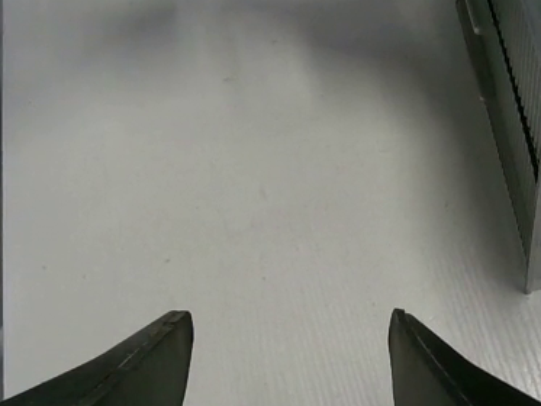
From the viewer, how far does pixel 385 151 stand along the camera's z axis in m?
0.36

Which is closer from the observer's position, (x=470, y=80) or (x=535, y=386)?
(x=535, y=386)

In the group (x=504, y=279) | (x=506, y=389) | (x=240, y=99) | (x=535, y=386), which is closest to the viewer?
(x=506, y=389)

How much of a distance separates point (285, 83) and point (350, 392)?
222 millimetres

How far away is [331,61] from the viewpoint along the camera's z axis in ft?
1.34

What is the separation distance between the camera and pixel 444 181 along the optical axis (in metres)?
0.34

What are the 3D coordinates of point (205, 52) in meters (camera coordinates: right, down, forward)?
(-0.049, -0.115, 0.458)

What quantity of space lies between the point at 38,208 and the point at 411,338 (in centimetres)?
39.1

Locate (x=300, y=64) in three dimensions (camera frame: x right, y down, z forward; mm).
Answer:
(23, -98, 417)

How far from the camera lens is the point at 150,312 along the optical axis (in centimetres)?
37.1

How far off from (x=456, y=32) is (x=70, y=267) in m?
0.31

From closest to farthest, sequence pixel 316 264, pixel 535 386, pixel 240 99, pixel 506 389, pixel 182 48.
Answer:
pixel 506 389
pixel 535 386
pixel 316 264
pixel 240 99
pixel 182 48

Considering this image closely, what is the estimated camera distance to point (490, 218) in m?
0.32

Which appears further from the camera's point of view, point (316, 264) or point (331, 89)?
point (331, 89)

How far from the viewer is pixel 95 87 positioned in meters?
0.49

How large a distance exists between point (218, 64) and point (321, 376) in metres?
0.25

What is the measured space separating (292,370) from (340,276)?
62mm

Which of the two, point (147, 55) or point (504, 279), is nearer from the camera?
point (504, 279)

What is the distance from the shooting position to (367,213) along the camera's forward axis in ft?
1.13

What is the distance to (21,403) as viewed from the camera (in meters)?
0.09

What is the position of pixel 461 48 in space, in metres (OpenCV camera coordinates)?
(0.125, -0.100, 0.373)

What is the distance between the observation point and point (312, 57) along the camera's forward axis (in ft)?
1.36

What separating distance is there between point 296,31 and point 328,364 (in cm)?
24.9
